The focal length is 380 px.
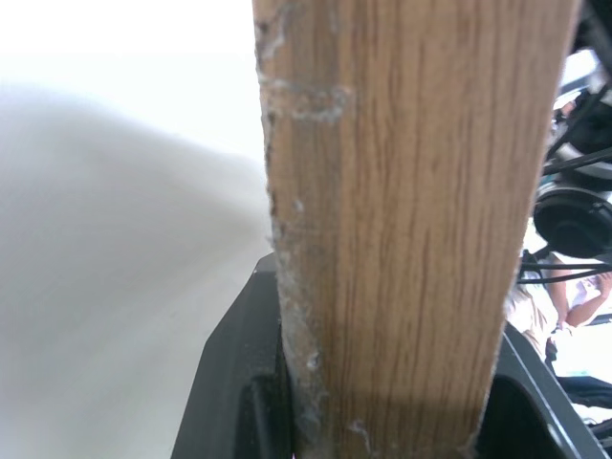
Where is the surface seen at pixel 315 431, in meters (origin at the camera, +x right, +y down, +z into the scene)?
(0.002, 0.034, 0.063)

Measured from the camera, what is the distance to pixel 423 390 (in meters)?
0.058

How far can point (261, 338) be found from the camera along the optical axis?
64 mm

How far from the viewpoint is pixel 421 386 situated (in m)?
0.058

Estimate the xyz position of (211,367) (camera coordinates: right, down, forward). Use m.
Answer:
(-0.015, 0.022, 0.062)

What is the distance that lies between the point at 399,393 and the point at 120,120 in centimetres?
17.4

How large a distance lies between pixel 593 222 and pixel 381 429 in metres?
0.316

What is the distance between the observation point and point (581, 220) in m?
0.295

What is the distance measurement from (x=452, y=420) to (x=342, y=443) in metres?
0.018

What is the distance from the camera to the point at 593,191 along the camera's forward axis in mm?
288

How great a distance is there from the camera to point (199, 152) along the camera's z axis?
20.5 cm

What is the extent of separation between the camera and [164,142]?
19.2 cm

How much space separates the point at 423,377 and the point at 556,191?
0.308m

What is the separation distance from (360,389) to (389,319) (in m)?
0.013

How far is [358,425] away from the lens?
0.200 feet

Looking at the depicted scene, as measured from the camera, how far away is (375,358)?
57 mm

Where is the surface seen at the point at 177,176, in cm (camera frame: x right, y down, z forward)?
(-6.5, -2.8, 19.1)

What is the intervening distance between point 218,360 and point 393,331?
0.095ft
